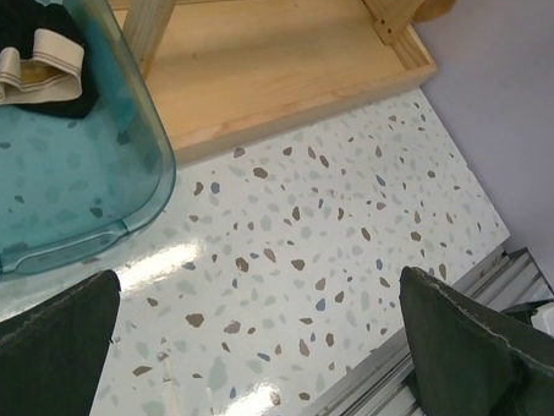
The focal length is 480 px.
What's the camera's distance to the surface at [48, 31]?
~480 mm
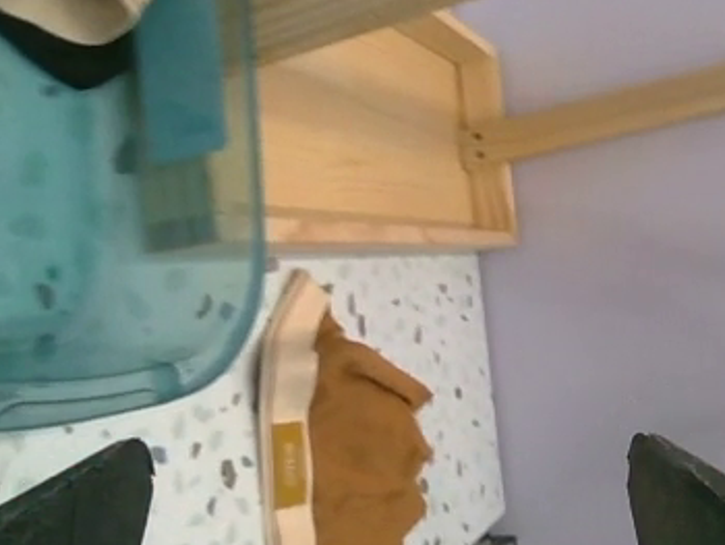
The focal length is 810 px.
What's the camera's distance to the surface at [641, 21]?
~895 mm
